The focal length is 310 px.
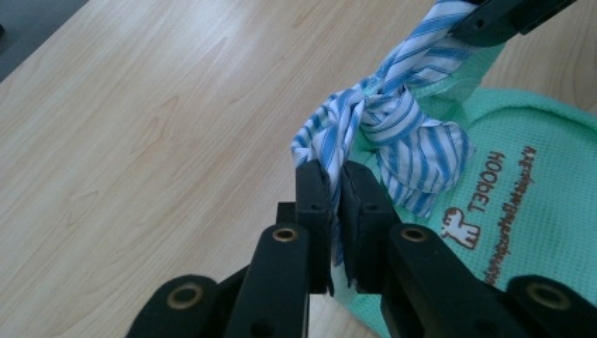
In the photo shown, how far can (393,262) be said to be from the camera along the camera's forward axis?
0.219ft

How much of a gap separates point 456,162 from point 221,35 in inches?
9.45

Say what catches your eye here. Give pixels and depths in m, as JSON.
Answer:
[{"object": "knot", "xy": [394, 116], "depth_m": 0.102}, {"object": "pouch", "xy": [542, 176], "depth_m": 0.187}]

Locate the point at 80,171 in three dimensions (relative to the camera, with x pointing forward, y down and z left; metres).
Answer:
(0.244, 0.001, 0.176)

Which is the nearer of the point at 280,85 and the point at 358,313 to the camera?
the point at 358,313

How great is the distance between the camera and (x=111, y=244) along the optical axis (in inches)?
8.50

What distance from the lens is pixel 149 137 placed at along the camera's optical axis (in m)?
0.247

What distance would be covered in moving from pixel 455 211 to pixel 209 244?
6.28 inches

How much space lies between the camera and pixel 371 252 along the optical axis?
0.248ft

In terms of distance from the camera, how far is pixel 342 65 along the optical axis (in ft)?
0.809

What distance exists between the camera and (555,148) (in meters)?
0.193

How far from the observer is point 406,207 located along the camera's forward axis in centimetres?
15.5

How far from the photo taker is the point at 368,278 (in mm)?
77

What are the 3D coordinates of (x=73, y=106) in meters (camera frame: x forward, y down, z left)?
(0.273, -0.057, 0.203)

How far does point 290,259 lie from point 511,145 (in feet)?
0.647

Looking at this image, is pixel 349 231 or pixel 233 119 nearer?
pixel 349 231

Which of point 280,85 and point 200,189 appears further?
point 280,85
